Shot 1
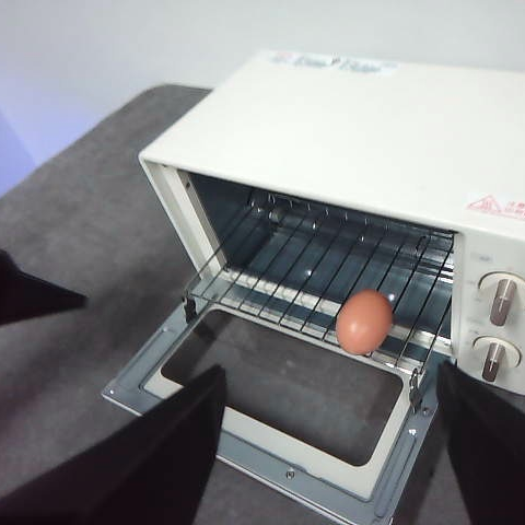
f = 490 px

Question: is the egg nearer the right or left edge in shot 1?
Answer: right

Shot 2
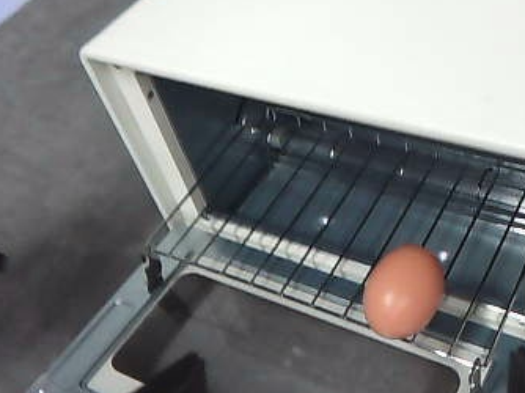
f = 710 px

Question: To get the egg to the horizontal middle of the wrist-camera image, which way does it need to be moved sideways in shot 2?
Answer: left

